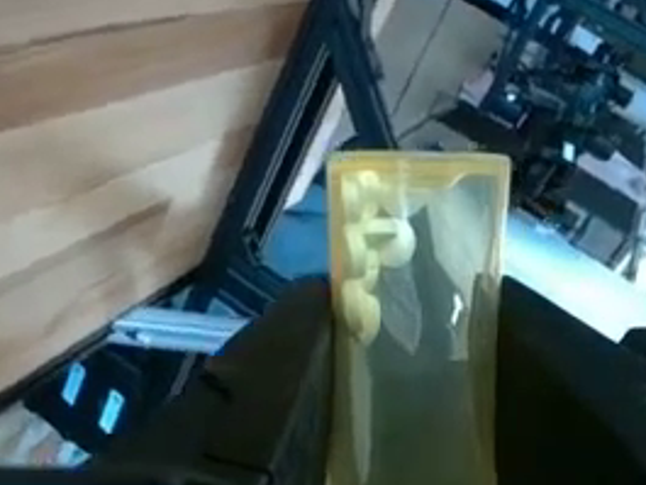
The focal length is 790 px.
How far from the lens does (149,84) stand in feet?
1.305

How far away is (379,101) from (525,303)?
1.476 feet

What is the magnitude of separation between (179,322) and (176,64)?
21.9cm

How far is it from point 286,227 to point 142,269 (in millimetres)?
167

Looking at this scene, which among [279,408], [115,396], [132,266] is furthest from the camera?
[115,396]

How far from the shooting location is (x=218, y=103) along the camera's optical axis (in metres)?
0.483

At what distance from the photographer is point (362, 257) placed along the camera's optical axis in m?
0.093

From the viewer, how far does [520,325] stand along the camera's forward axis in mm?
89

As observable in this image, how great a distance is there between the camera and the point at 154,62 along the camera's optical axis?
15.35 inches

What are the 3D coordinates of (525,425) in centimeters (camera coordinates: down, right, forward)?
(1.9, 2.2, 8.6)

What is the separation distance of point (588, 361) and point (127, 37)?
318 millimetres

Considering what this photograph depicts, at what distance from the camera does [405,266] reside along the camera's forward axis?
0.093 m

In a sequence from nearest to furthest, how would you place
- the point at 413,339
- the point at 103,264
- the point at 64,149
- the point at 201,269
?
the point at 413,339 < the point at 64,149 < the point at 103,264 < the point at 201,269

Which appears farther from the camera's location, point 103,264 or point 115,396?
point 115,396

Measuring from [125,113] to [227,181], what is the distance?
185 millimetres

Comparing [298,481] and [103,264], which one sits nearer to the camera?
[298,481]

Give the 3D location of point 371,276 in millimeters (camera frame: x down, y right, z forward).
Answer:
(4, 6, 93)

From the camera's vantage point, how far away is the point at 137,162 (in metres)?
0.434

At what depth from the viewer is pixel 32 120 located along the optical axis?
331 mm

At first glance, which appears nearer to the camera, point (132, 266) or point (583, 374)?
point (583, 374)

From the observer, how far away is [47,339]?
0.462 m

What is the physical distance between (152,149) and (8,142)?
121 mm

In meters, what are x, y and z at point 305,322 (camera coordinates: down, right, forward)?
(0.009, -0.002, 0.088)
